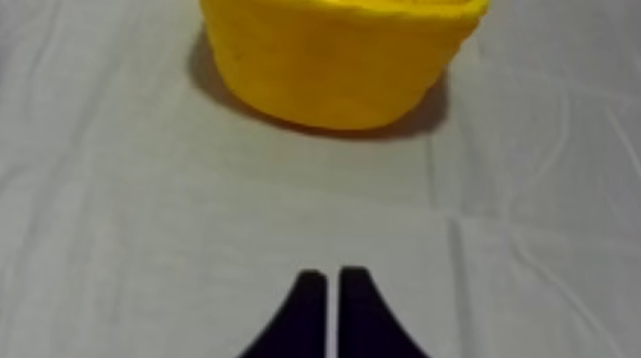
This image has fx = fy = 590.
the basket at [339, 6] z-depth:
29 cm
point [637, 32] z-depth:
58 cm
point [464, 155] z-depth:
39 cm
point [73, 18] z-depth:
41 cm
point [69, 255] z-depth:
29 cm
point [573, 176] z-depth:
40 cm
